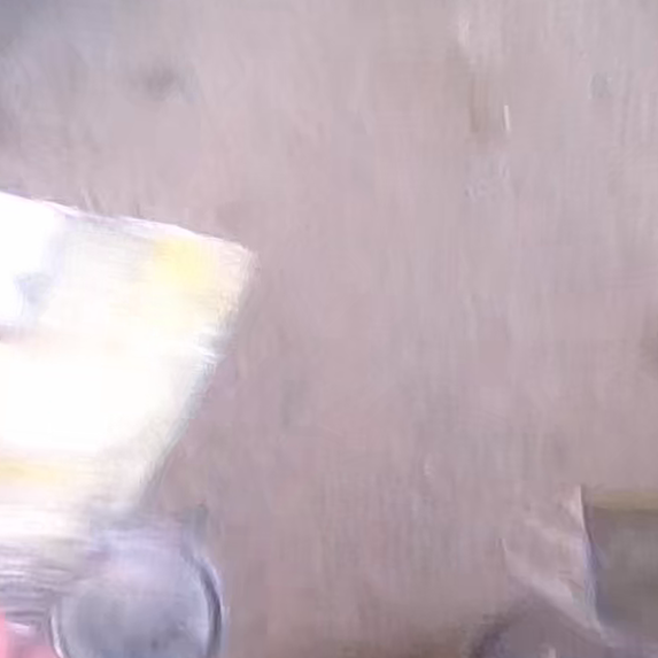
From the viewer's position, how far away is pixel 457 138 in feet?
2.32

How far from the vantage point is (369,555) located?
2.222 ft

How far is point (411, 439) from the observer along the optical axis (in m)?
0.69

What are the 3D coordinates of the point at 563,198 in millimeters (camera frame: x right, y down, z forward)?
(191, -108, 719)

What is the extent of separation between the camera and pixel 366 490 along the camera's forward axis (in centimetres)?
68.3

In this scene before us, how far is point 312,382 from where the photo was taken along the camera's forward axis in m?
0.68

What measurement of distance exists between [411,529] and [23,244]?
1.810ft

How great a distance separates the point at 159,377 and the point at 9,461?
0.04m

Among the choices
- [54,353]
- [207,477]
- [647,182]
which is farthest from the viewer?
[647,182]

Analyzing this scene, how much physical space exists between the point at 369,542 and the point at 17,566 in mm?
508

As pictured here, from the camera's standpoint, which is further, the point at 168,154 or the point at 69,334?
the point at 168,154

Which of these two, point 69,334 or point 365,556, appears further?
point 365,556

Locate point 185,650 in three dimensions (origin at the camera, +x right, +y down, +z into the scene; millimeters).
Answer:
(-112, 249, 651)

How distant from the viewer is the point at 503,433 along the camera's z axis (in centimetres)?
69.9

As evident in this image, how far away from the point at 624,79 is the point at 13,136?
1.675 feet

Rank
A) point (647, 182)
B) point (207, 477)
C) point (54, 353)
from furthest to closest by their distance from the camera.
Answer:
1. point (647, 182)
2. point (207, 477)
3. point (54, 353)

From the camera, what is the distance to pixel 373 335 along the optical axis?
68.6cm

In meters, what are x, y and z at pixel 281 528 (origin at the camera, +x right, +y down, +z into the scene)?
(-0.038, 0.158, 0.671)

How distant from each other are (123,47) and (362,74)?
0.654 feet

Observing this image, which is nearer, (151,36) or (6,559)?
(6,559)

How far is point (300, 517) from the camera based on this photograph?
0.68m

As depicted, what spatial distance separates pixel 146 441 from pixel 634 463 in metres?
0.58

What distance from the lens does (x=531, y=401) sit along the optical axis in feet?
2.31
